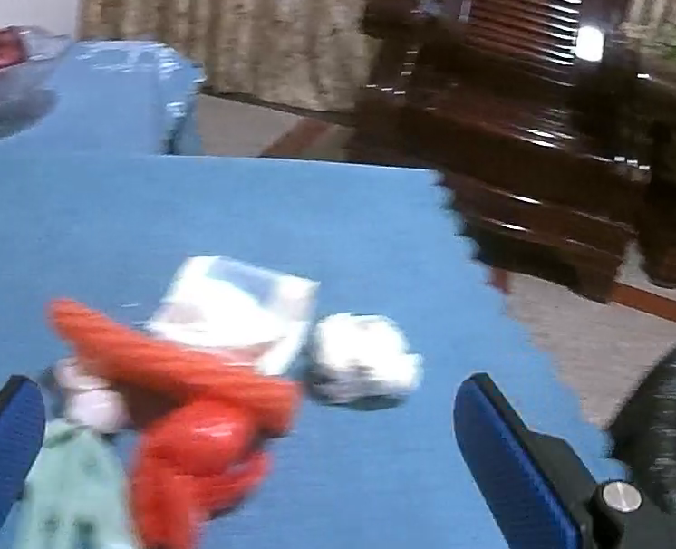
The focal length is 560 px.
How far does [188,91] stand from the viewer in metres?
0.974

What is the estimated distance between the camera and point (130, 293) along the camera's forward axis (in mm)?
368

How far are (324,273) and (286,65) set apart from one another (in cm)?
198.2

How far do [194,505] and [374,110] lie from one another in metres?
1.251

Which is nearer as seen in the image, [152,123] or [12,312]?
[12,312]

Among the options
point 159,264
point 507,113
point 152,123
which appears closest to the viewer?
point 159,264

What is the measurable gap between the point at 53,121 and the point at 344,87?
1.744 metres

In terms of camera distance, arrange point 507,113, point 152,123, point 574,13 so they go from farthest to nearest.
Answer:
1. point 574,13
2. point 507,113
3. point 152,123

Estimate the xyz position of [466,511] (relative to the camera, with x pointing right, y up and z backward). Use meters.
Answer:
(0.071, -0.124, -0.270)

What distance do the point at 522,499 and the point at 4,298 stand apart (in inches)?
14.27

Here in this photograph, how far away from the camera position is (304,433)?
298 mm

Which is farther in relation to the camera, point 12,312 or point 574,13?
point 574,13

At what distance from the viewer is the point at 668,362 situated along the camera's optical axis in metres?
0.350

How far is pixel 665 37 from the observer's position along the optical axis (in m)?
1.611

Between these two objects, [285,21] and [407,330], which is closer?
[407,330]

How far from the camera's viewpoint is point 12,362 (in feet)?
0.962

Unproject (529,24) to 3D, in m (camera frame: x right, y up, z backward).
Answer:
(0.665, 0.809, -1.648)

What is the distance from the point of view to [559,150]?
1.263m

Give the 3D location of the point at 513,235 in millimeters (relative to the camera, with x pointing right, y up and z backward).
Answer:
(453, 93, -1384)

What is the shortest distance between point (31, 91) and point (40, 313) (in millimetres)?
377

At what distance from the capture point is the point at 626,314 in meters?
1.358

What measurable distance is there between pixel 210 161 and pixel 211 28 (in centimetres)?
192.0

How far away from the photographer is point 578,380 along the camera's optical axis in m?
1.125
